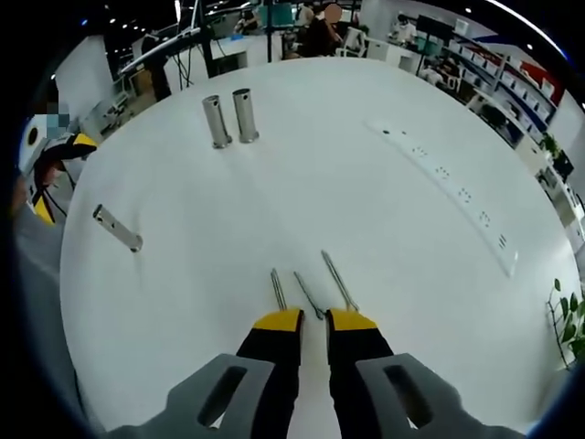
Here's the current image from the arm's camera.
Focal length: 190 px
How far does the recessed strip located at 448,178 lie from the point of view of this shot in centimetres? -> ~20.7 centimetres
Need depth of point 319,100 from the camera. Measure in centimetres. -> ~28.8 centimetres
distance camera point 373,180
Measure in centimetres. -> ~19.3 centimetres
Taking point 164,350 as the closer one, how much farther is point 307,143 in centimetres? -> ~11.9 centimetres
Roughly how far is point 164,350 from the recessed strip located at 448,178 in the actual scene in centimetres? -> ~36.8 centimetres
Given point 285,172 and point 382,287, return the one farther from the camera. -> point 285,172
